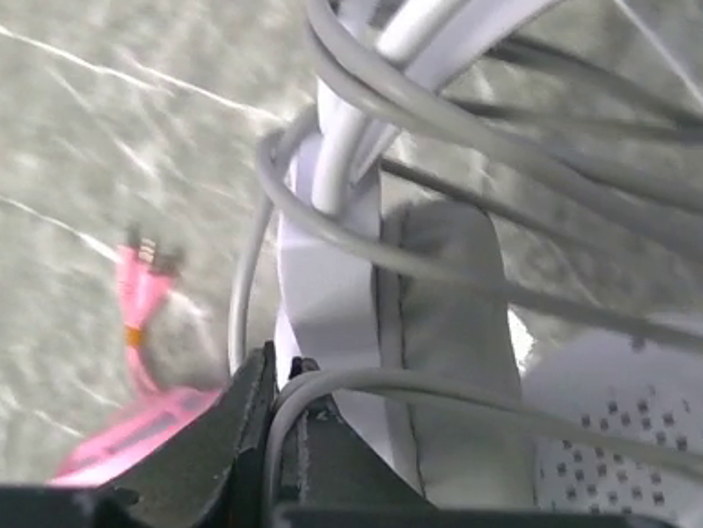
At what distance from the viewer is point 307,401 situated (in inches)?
4.41

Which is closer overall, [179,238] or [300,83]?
[300,83]

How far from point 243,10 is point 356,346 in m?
0.256

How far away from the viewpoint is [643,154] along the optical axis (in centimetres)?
28.1

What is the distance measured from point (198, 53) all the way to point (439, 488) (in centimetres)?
28.2

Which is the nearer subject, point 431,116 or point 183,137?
point 431,116

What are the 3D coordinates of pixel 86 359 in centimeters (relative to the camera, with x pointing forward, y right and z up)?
(43.4, -16.4, -5.9)

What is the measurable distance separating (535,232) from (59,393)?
12.53 inches

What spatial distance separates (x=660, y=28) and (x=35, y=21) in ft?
1.114

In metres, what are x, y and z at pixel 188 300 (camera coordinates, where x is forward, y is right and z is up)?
(0.390, -0.090, -0.020)

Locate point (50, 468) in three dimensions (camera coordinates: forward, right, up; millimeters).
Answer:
(463, -202, -137)

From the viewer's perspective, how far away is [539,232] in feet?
0.982

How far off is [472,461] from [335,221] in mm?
63

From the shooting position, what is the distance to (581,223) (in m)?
0.294

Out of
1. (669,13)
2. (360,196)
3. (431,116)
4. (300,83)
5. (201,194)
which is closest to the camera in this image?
(431,116)

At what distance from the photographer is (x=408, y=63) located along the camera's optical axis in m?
0.111

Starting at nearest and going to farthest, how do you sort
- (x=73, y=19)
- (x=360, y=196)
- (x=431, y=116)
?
(x=431, y=116) < (x=360, y=196) < (x=73, y=19)

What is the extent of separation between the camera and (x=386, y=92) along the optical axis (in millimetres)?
109

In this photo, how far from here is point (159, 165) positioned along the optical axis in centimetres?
38.7

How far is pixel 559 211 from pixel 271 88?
14.9 cm

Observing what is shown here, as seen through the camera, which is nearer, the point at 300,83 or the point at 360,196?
the point at 360,196

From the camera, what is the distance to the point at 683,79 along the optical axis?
27.1 cm

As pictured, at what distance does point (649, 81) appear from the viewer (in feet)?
0.905
